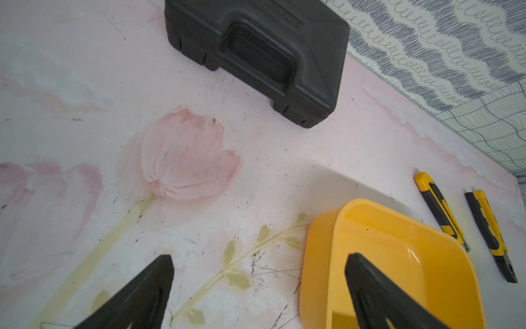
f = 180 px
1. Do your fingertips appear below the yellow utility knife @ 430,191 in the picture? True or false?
True.
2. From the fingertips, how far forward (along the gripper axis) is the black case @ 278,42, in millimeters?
Close to 211 mm.
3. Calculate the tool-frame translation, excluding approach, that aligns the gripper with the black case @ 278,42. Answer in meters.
The sideways and vertical offset from the gripper's axis to the black case @ 278,42 is 0.024 m to the right and 0.107 m up.
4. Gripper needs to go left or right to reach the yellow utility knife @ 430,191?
Pretty sure it's right.
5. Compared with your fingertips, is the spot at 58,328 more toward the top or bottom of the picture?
The spot at 58,328 is nearer the bottom of the picture than the fingertips.
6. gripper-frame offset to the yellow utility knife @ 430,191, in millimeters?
The gripper should go 319 mm to the right, 116 mm down and 220 mm forward.
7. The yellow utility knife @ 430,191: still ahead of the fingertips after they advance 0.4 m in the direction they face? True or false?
False.
